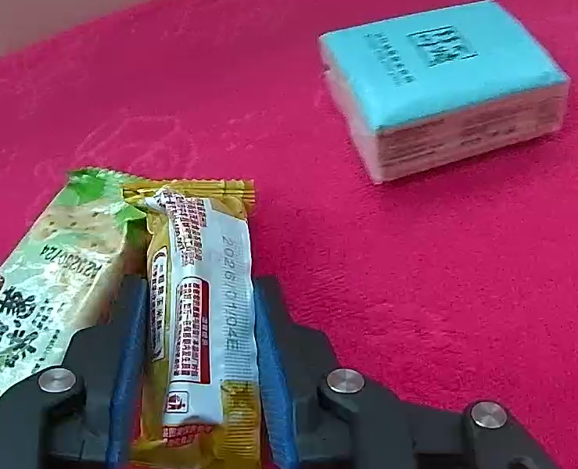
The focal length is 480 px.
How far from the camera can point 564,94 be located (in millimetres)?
138

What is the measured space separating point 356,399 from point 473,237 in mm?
77

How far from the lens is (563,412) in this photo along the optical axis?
108mm

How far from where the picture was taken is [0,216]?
6.41 inches

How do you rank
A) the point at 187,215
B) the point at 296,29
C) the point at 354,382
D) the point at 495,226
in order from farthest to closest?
the point at 296,29 > the point at 495,226 > the point at 187,215 > the point at 354,382

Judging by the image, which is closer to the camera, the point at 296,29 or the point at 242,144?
the point at 242,144

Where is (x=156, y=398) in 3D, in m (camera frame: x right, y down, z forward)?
(-0.027, 0.036, 0.098)

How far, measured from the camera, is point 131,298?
0.105 m

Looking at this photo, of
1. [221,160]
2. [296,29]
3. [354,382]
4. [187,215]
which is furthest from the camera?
[296,29]

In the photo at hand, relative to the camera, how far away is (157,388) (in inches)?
3.87

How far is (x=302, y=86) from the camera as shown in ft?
0.598

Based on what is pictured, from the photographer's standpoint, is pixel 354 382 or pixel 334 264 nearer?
pixel 354 382

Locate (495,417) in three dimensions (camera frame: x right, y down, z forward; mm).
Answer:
(38, 33, 76)

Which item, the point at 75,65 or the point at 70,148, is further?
the point at 75,65

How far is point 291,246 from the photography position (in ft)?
0.477

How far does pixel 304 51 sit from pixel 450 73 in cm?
7.7

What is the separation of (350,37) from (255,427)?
12.2 cm

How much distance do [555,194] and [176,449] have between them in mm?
135

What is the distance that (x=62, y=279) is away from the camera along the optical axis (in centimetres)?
13.3

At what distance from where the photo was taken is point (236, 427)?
3.96 inches

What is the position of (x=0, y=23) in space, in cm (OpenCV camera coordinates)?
(-15.9, -11.6, 21.4)

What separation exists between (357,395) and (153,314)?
0.171ft
